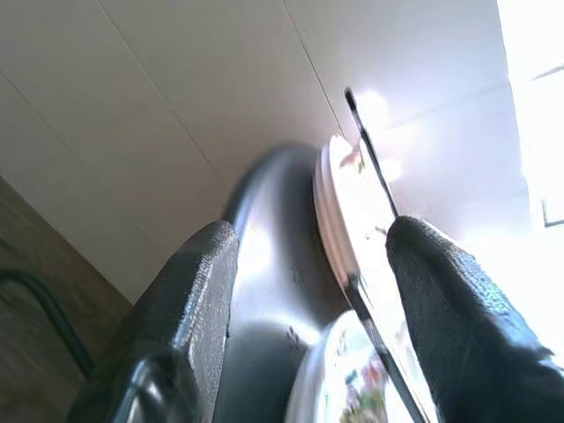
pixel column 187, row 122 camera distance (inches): 24.2
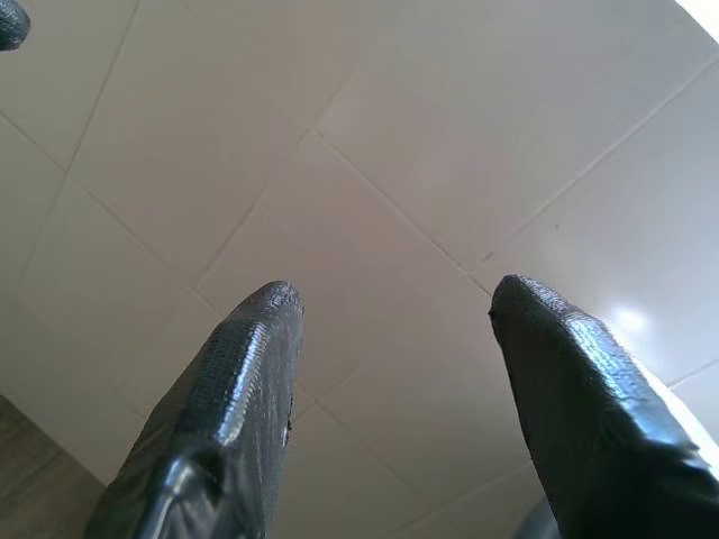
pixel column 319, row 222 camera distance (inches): 18.5
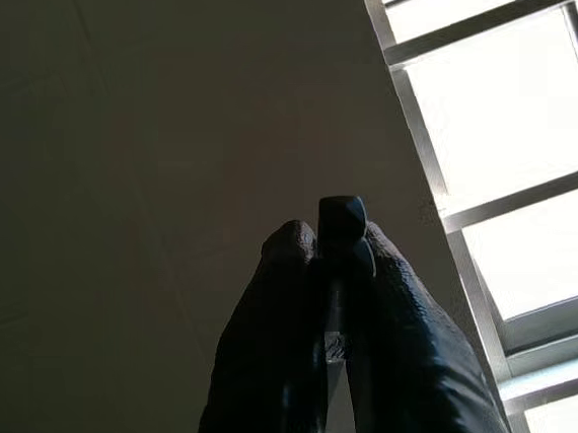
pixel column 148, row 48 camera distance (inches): 14.6
